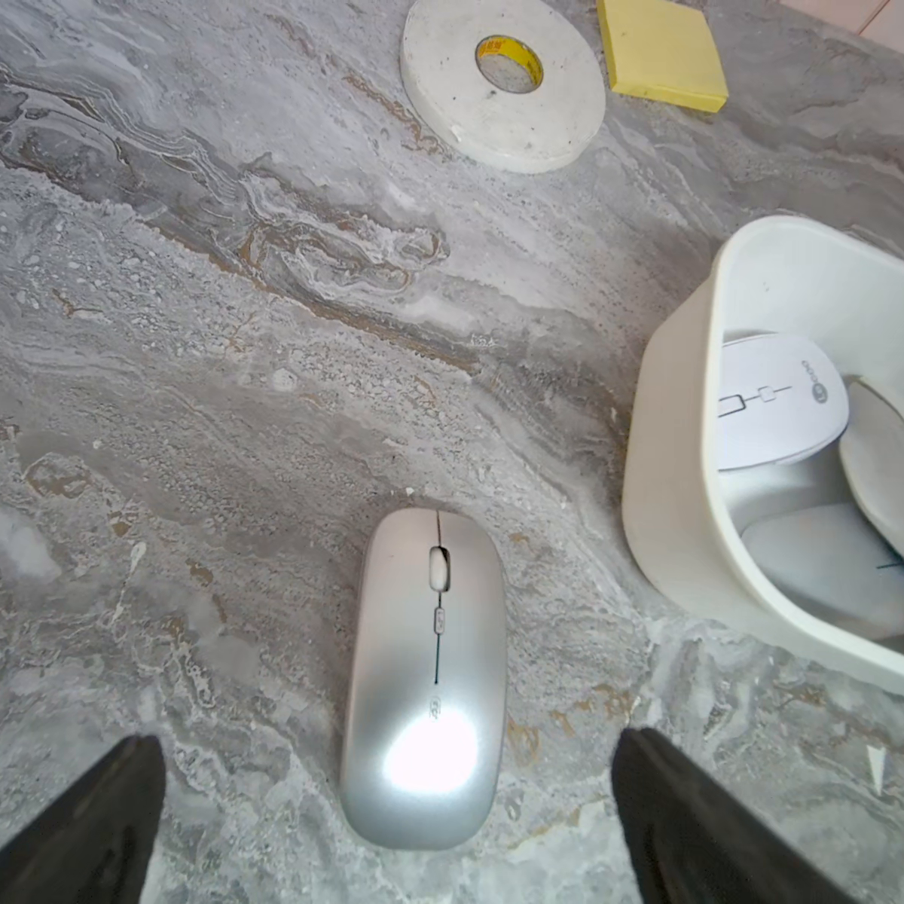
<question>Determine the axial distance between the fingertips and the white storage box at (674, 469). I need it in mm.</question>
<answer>105</answer>
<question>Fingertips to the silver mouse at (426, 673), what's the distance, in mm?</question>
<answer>77</answer>
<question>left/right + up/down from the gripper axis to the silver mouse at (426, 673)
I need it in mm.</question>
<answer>right by 12 and down by 47</answer>
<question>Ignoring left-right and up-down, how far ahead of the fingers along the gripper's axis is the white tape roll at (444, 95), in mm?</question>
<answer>262</answer>
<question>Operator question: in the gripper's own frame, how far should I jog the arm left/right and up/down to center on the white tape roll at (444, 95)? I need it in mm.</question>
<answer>right by 30 and up by 130</answer>
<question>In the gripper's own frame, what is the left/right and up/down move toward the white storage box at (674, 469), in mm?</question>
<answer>right by 106 and up by 1</answer>
